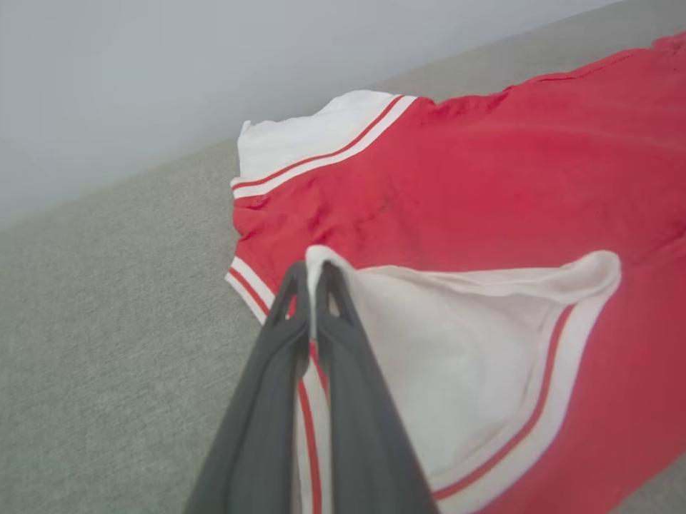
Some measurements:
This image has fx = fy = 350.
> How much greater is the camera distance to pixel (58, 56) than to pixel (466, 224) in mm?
116 mm.
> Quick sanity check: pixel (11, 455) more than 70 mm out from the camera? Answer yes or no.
Yes.
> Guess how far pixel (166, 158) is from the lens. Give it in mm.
454 mm.
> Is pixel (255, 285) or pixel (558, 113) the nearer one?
Pixel (255, 285).
